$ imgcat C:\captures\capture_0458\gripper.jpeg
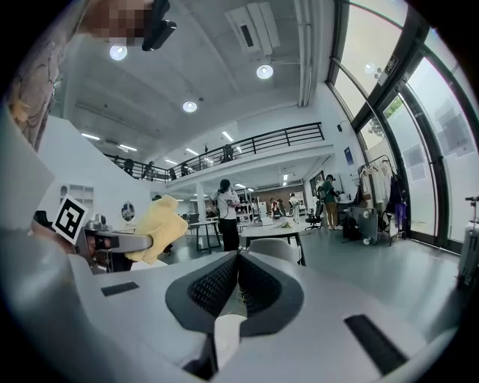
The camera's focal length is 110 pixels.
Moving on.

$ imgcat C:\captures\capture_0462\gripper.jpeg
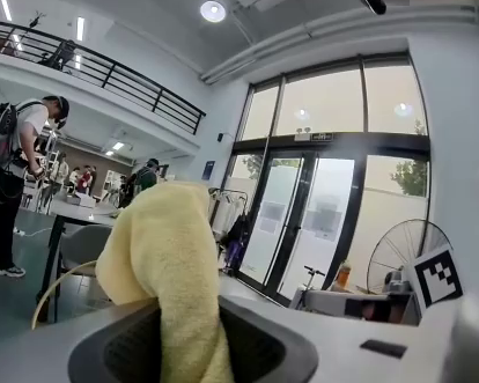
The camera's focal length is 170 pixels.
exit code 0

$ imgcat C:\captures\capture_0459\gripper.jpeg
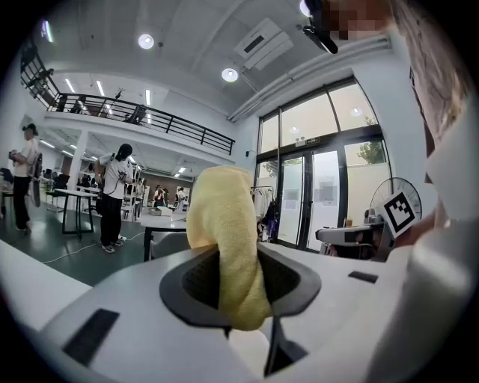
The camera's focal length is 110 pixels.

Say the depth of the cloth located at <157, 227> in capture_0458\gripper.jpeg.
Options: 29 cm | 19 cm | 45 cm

19 cm

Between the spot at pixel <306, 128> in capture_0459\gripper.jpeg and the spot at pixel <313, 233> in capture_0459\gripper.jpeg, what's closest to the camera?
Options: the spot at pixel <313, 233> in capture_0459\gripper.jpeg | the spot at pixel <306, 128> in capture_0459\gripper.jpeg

the spot at pixel <313, 233> in capture_0459\gripper.jpeg

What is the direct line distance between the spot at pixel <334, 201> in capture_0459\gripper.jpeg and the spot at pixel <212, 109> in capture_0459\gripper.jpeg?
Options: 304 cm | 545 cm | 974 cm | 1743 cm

545 cm

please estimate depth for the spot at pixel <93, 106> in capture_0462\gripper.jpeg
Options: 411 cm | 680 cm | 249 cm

249 cm

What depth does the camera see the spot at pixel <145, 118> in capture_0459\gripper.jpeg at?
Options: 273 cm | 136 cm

273 cm

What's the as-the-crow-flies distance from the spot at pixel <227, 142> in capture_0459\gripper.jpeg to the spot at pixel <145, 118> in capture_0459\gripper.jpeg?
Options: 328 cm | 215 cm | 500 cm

328 cm

